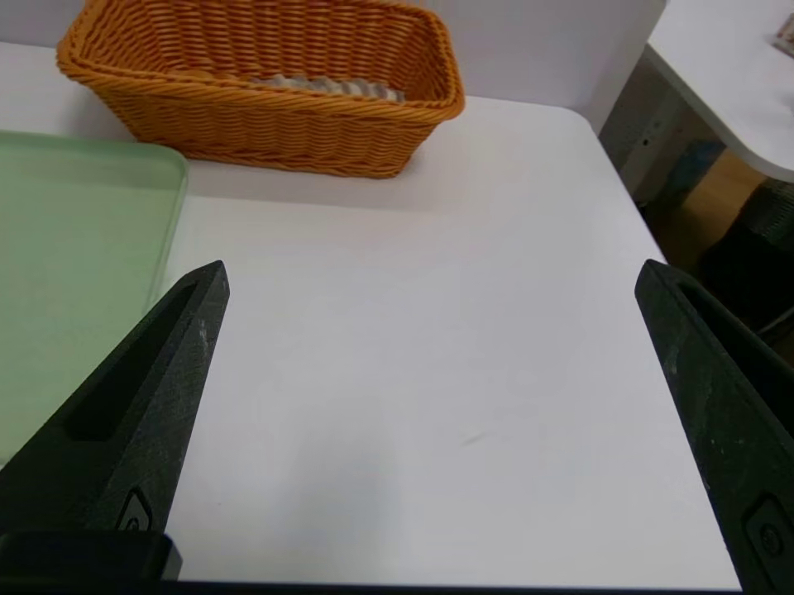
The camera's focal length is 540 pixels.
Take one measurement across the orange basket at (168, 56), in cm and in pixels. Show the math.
Physical size ≈ 26.5 cm
Edge pixels: (91, 88), (461, 88)
Size in the image = 461 - 91 = 370 px
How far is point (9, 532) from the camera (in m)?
0.059
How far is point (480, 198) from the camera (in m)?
0.472
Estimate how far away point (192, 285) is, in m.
0.109
